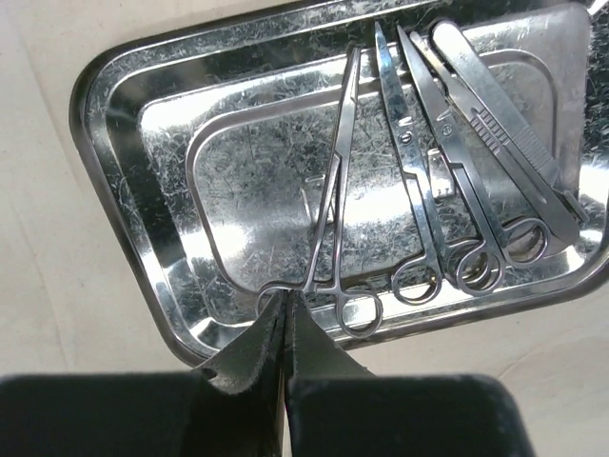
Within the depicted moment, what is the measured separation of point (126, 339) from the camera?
20.2 centimetres

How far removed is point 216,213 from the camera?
0.177 m

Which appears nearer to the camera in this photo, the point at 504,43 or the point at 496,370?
the point at 504,43

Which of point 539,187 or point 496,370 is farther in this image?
point 496,370

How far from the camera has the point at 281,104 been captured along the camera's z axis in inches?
6.33

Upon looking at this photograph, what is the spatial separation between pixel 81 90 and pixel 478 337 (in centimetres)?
23.7

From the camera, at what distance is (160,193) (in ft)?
0.566

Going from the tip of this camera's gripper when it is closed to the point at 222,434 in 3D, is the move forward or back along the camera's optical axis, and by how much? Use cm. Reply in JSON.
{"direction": "back", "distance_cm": 10.5}

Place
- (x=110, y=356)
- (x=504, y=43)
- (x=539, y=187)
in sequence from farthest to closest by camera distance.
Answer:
1. (x=110, y=356)
2. (x=539, y=187)
3. (x=504, y=43)

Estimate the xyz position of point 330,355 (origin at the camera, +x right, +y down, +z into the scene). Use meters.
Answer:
(0.004, 0.027, 0.082)

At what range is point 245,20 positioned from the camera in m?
0.148

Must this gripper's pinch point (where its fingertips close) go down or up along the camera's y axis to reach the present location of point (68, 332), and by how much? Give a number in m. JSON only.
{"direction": "down", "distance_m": 0.030}

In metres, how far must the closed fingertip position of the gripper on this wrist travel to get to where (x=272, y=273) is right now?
0.044

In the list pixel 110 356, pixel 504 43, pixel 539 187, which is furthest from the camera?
pixel 110 356

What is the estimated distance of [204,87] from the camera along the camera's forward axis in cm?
15.6

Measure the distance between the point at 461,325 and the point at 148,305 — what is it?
0.172 meters

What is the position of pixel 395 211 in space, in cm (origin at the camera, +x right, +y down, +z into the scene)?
(4.2, -1.0, 18.2)

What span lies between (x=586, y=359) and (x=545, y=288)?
6.6 centimetres

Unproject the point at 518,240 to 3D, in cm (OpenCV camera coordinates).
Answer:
(10.7, 0.5, 19.0)

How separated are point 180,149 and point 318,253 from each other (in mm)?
82

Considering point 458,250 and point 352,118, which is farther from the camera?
point 458,250

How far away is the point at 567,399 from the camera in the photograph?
0.238m

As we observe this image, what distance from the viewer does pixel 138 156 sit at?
165 millimetres

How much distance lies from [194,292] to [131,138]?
0.265 feet

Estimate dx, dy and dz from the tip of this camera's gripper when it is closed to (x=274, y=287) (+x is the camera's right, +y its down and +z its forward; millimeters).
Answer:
(-10, 4, 43)

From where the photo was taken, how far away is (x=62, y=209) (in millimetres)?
173

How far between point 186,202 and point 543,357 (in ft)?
0.739
